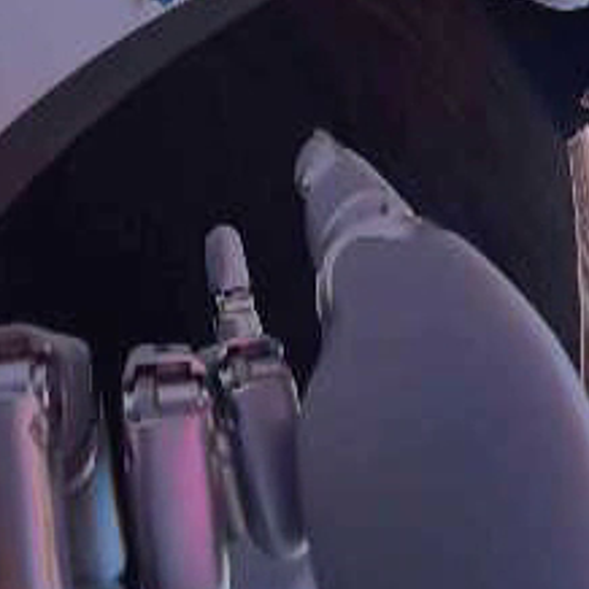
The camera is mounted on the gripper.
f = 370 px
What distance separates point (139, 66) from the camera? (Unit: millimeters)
314 mm

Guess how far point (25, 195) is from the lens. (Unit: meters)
0.261 m

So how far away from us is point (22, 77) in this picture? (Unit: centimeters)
17.3 cm

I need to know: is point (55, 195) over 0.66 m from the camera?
no

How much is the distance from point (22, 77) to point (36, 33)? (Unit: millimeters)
25 mm

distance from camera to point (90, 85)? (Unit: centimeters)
26.3 cm

